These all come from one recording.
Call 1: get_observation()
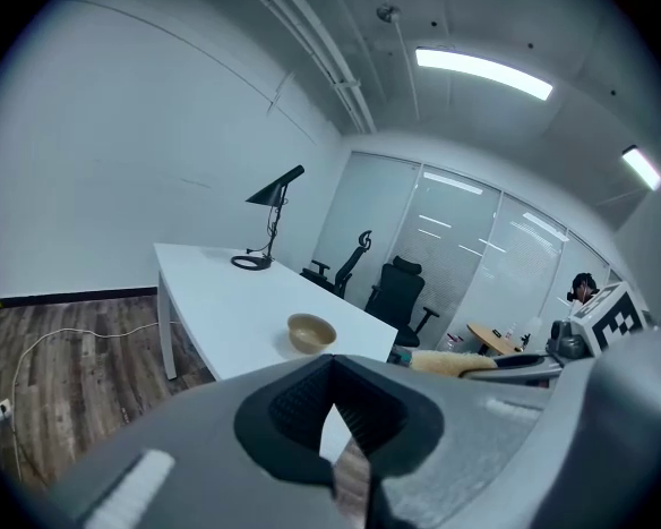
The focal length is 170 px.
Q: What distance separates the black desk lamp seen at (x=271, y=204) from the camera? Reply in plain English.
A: Maybe 0.68m.
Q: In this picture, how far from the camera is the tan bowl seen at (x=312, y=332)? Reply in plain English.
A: I'd say 0.40m.
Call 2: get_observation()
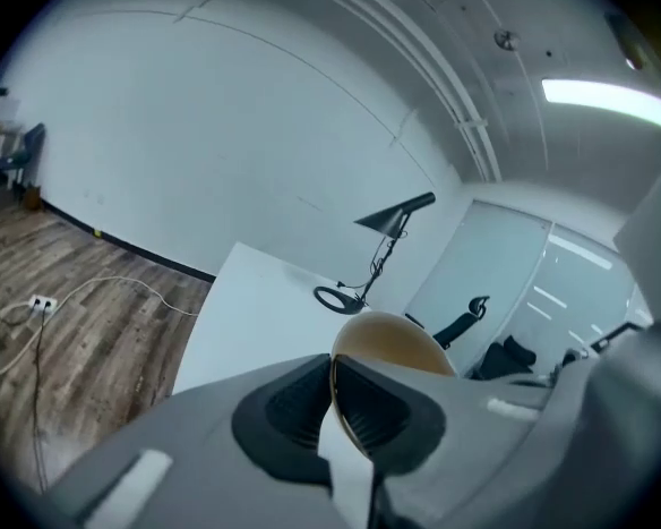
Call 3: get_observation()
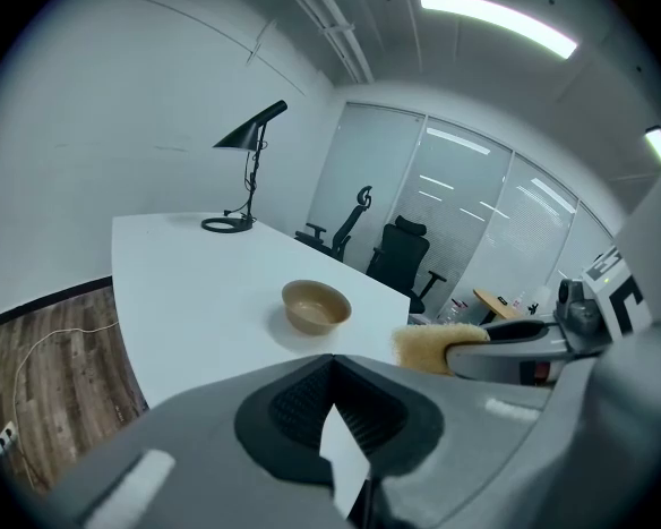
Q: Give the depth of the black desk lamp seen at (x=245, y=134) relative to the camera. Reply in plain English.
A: It's about 0.45m away.
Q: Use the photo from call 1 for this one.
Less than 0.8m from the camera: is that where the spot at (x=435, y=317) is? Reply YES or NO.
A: NO
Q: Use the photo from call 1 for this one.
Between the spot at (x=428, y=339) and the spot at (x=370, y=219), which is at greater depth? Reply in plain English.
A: Probably the spot at (x=370, y=219).
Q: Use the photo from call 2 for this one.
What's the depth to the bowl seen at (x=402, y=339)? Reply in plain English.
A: 0.14m, roughly.
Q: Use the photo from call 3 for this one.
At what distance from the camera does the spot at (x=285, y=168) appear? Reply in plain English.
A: Around 1.81m.
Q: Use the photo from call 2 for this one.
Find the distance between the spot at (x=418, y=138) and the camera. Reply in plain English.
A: Close to 1.55m.
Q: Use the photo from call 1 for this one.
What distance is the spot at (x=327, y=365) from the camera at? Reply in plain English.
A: Looks like 0.10m.
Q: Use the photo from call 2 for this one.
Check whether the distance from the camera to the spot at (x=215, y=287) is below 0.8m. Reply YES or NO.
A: YES
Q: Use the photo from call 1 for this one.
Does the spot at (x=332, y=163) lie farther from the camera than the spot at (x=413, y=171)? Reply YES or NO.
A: YES
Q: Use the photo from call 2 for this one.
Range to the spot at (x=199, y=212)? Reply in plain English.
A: It's about 1.16m away.
